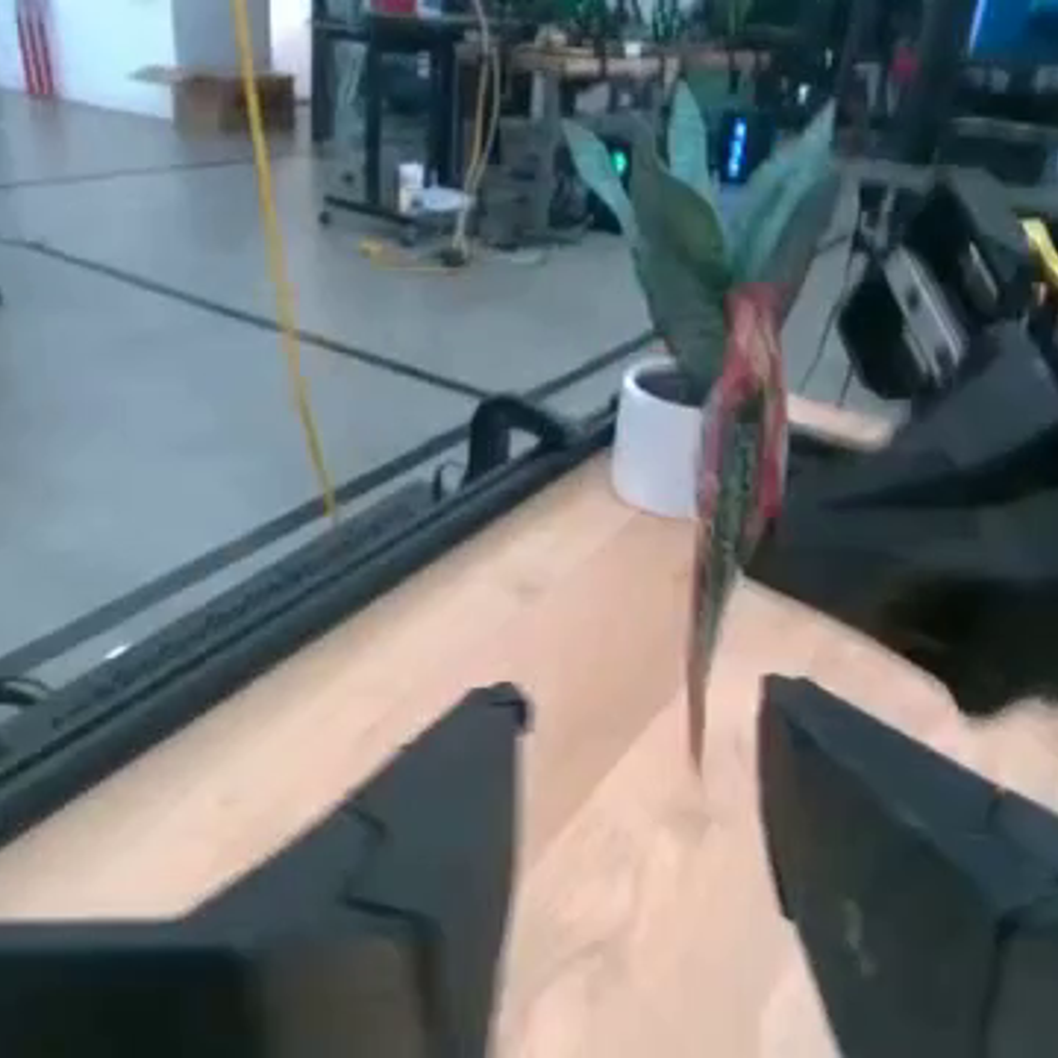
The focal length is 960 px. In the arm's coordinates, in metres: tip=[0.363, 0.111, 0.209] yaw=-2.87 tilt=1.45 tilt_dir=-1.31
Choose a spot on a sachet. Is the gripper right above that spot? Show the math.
Sachet: at (727, 468)
Spot straight below the gripper: below the image
Gap right in the image ≈ 0.018 m
Gap up in the image ≈ 0.051 m
Image right, in the arm's axes = (cos(yaw), sin(yaw)) = (cos(-2.87), sin(-2.87)) = (-0.963, -0.268)
Image up, in the arm's axes = (-sin(yaw), cos(yaw)) = (0.268, -0.963)
Move = gap right · image right + gap up · image up = 0.018 · (-0.963, -0.268) + 0.051 · (0.268, -0.963) = (-0.004, -0.054) m
Goal = tip + move = (0.363, 0.111) + (-0.004, -0.054) = (0.359, 0.057) m
Length of the move = √((-0.004)² + (-0.054)²) = 0.054 m
Lined up (within 0.02 m)? 0.054 ≥ 0.02, so no
